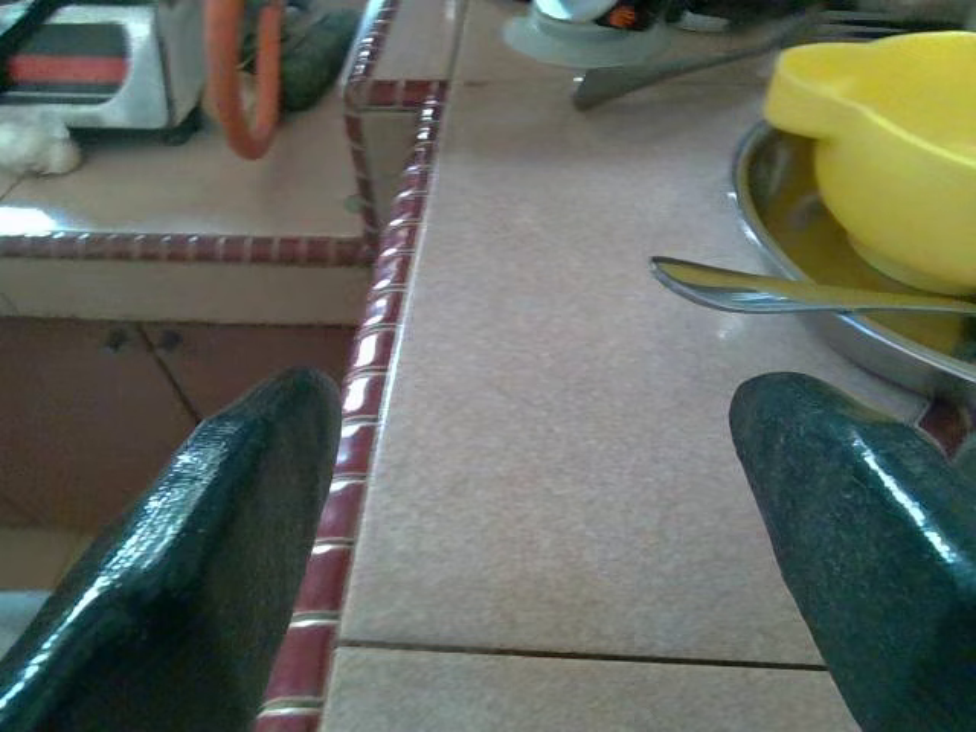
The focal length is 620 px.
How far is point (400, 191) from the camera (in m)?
0.276
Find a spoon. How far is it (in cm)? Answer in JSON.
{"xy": [717, 288], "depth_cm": 15.9}
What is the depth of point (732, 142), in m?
0.286
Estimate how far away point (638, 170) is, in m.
0.274
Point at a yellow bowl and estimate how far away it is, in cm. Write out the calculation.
Position in the image: (912, 110)
Opposite edges: (870, 43), (870, 263)
Size in pixels = 263 − 43 = 220 px
Actual size ≈ 8.0 cm
Depth = focal length × actual size / size in pixels = 620 × 8.0 / 220 = 22.5 cm
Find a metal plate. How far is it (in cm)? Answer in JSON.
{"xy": [923, 351], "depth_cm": 16.3}
